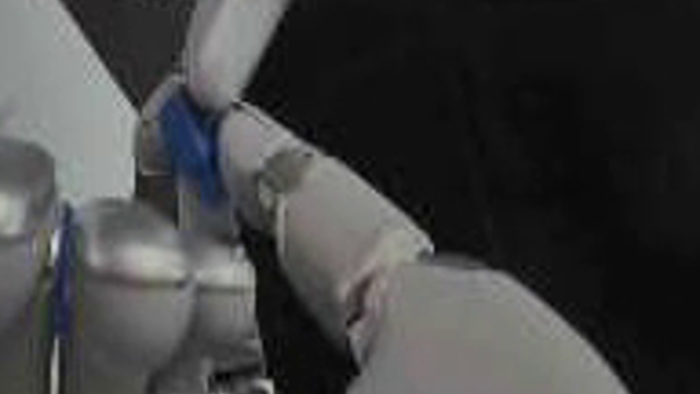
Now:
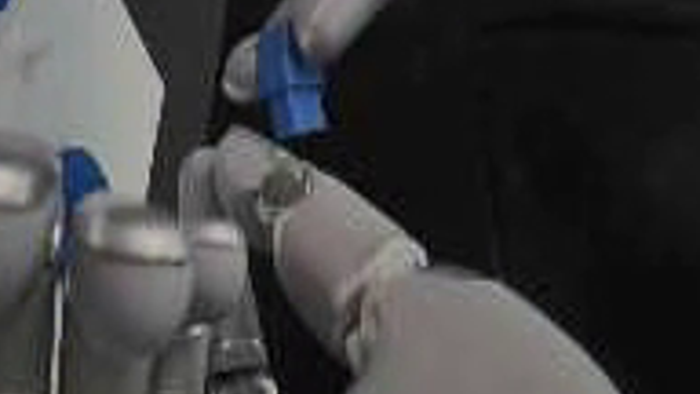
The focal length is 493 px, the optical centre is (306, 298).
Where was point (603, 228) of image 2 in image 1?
[599, 194]
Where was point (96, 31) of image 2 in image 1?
[62, 78]
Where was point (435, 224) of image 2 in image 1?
[429, 210]
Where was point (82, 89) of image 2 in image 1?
[51, 140]
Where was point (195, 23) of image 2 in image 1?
[166, 47]
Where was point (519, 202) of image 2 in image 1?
[512, 178]
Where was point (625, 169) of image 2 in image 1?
[617, 131]
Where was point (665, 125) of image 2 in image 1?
[655, 82]
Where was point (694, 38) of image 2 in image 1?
out of view
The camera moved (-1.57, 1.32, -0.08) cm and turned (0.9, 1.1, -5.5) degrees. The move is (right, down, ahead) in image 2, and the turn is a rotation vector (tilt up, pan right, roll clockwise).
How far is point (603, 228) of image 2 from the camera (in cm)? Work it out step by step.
In image 1: (599, 194)
Lens distortion: too large to triangulate
Estimated depth ~ 68.1 cm
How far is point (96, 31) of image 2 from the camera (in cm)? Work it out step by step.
In image 1: (62, 78)
Lens distortion: too large to triangulate
Estimated depth ~ 27.2 cm
